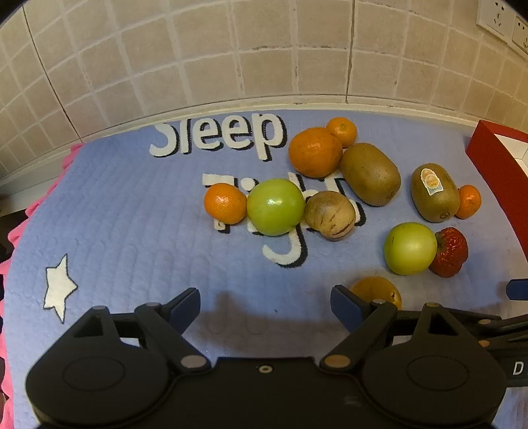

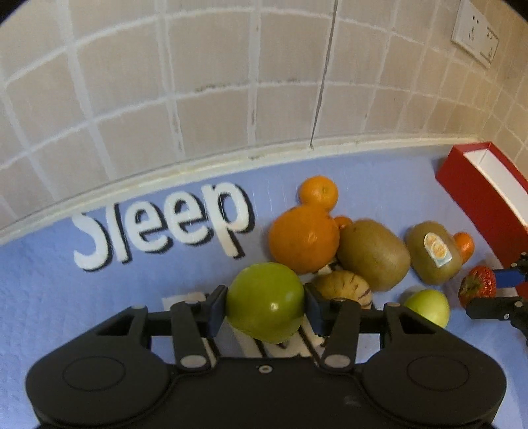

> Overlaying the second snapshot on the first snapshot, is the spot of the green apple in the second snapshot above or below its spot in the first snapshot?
Below
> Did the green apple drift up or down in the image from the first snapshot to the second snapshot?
Down
